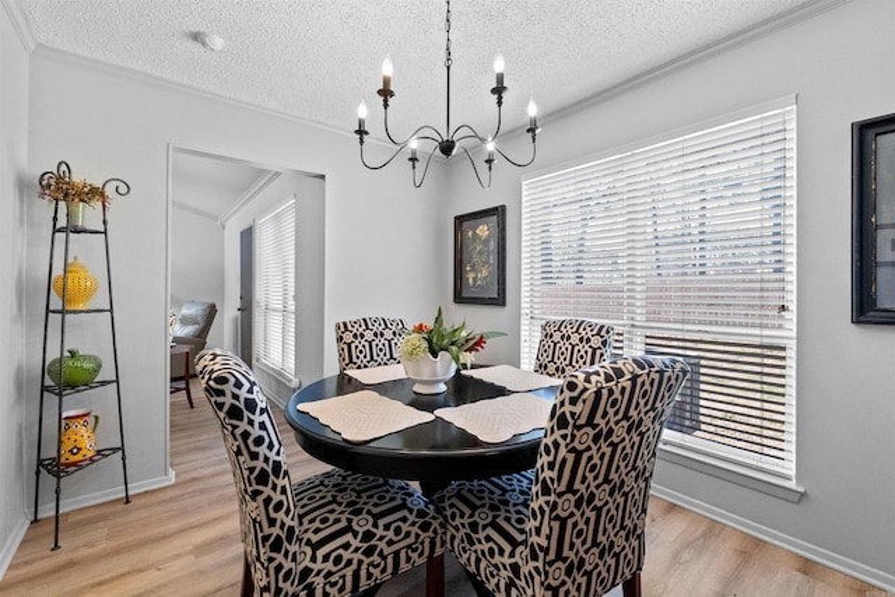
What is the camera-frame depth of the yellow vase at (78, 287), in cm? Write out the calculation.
Edges: (57, 274), (88, 309)
True span parallel to the image plane: about 24.0 cm
Apparent span = sqrt((88 - 57)^2 + (309 - 274)^2) = 47 px
Focal length: about 420 px
Depth = focal length * true span / apparent span = 420 * 24.0 / 47 = 214.5 cm
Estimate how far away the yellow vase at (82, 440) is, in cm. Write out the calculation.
Edges: (78, 409), (75, 465)
True span parallel to the image plane: about 29.3 cm
Apparent span = sqrt((78 - 75)^2 + (465 - 409)^2) = 56 px
Depth = focal length * true span / apparent span = 420 * 29.3 / 56 = 219.8 cm
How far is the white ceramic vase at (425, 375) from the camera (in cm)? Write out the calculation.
Edges: (403, 367), (457, 367)
True span parallel to the image plane: about 23.6 cm
Apparent span = 457 - 403 = 54 px
Depth = focal length * true span / apparent span = 420 * 23.6 / 54 = 183.6 cm
